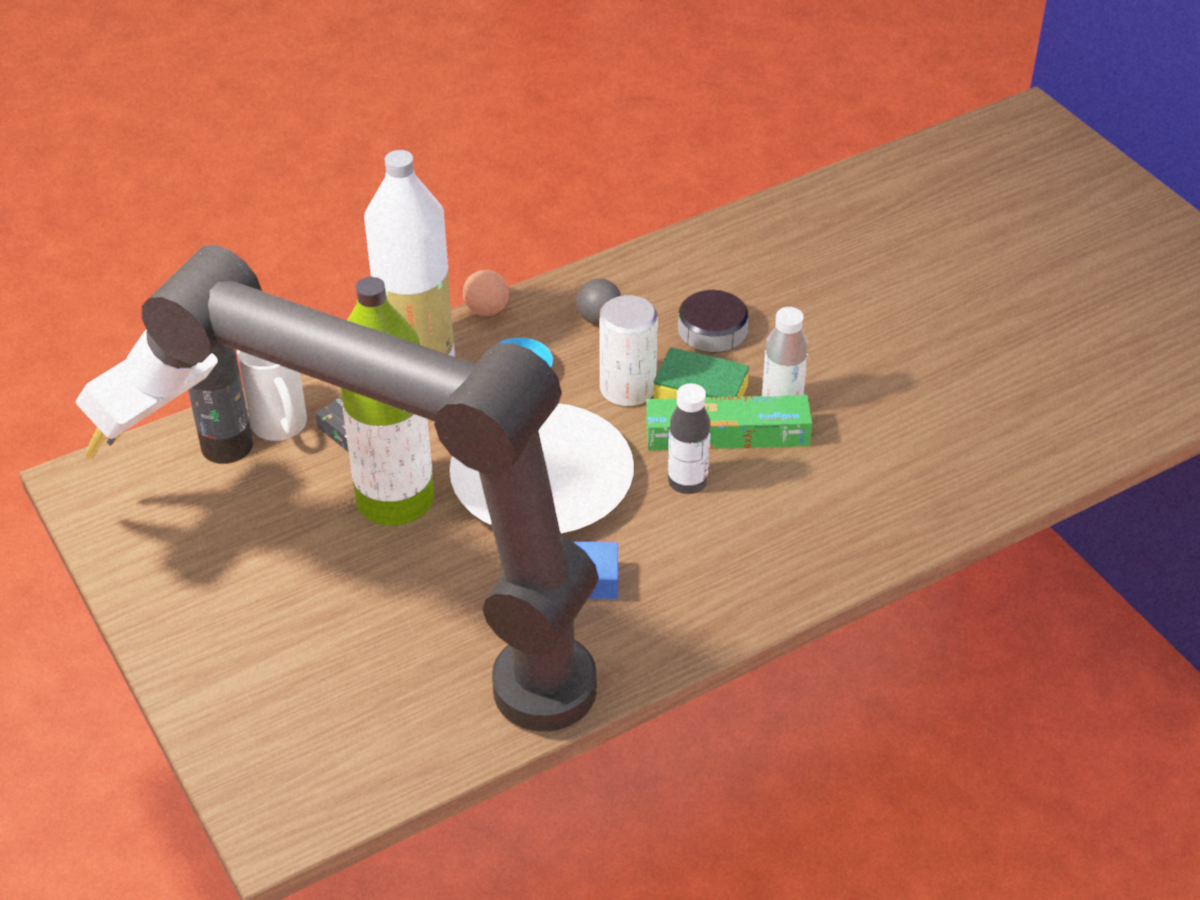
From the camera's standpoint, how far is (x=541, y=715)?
6.274 feet

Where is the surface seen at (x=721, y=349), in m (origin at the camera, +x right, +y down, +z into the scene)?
(0.147, -0.121, 2.324)

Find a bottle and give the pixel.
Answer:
(689, 441)

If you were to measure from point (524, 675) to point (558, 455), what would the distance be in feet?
1.200

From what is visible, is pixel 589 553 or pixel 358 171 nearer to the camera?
pixel 589 553

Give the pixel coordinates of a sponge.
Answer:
(700, 373)

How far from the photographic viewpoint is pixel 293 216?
3.681 m

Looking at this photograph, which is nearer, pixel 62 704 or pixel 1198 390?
pixel 1198 390

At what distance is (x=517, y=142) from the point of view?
3845 mm

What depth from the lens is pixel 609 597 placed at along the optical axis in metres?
2.056

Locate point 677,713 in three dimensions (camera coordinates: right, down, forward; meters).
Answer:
(0.115, 0.390, 2.850)

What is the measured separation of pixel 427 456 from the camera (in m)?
2.103

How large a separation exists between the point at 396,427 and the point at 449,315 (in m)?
0.253

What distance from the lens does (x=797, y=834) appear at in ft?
8.861

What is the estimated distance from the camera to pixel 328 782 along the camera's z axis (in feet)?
6.213

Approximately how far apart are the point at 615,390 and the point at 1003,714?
95.2cm

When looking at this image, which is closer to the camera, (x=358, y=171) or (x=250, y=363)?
(x=250, y=363)

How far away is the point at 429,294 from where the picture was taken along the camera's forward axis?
85.98 inches

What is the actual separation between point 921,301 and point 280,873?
1082 millimetres
